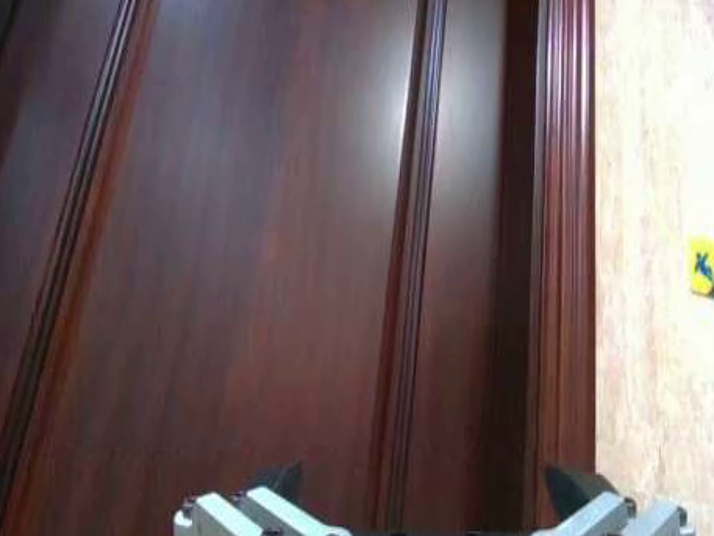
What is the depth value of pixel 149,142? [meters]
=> Looks like 0.674 m.
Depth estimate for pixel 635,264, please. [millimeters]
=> Roughly 620 mm.
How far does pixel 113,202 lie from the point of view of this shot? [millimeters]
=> Pixel 113,202 sits about 646 mm away.
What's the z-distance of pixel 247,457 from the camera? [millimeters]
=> About 584 mm.
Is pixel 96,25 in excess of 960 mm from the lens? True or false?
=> false
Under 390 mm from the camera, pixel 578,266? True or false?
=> false
